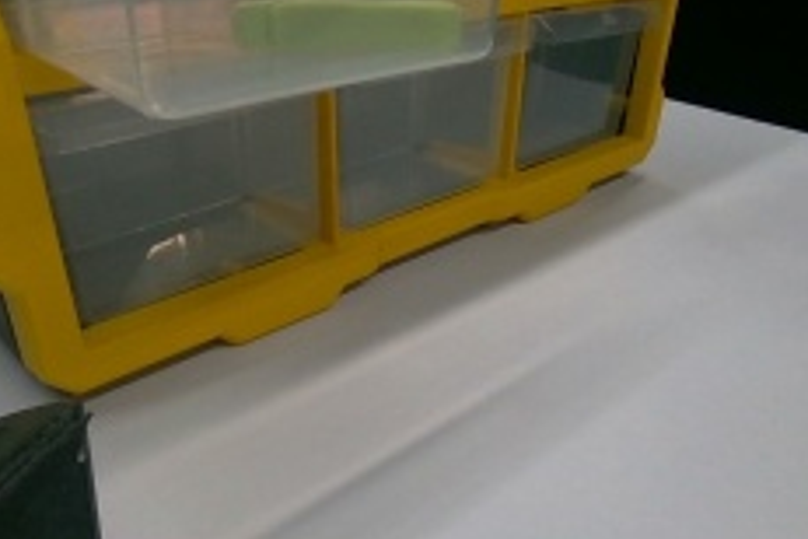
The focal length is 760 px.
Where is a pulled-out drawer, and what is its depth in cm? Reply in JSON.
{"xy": [218, 33], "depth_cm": 17.1}
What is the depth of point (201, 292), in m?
0.299
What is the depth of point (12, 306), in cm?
24.5
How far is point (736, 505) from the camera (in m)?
0.243
